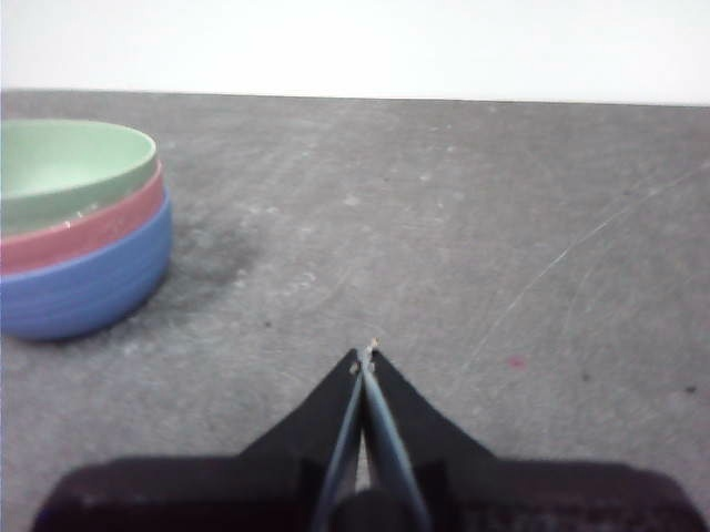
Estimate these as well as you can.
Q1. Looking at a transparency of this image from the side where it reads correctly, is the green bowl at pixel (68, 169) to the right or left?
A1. Left.

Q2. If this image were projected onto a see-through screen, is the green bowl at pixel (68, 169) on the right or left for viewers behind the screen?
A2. Right.

